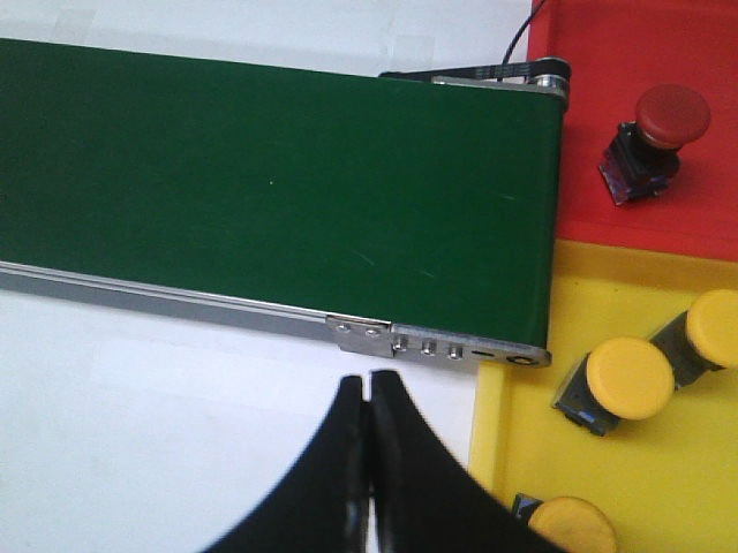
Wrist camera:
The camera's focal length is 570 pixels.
Question: Which direction, up or down in its own view, must the hand go to point right at the yellow tray at <507, 427>? Tell me briefly.
Answer: Down in the wrist-cam view.

Question: Is the red tray at <692, 46> found on the right side of the jaws from the camera's view?
Answer: Yes.

